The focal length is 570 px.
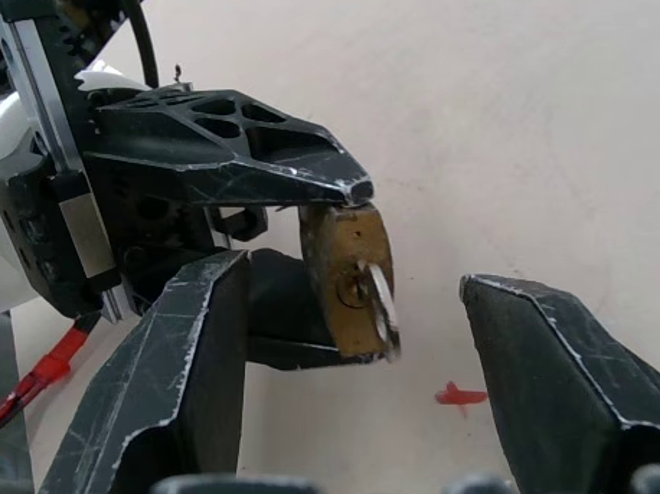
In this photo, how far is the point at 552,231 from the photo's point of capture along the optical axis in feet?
0.597

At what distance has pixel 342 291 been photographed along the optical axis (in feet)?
0.338

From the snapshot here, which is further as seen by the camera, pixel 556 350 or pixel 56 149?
pixel 56 149

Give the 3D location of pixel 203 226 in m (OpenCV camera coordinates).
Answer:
(-0.031, -0.005, 0.142)

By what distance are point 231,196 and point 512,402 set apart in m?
0.063

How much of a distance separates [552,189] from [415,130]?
72 millimetres

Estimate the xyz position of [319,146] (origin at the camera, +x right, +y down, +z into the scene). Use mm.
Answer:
(-2, -21, 122)

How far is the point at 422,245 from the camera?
0.206 metres

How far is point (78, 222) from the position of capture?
13.0cm

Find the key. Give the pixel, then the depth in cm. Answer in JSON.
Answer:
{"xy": [381, 307], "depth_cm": 9.9}

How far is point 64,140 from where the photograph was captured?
0.404 feet

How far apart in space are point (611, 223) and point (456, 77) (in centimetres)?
10.9

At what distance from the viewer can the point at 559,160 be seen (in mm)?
197

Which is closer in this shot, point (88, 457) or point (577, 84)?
point (88, 457)

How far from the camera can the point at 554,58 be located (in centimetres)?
22.7

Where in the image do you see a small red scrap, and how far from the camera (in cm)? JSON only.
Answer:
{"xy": [461, 393], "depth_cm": 16.3}

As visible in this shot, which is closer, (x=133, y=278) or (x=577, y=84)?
(x=133, y=278)

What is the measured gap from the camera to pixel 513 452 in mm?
84
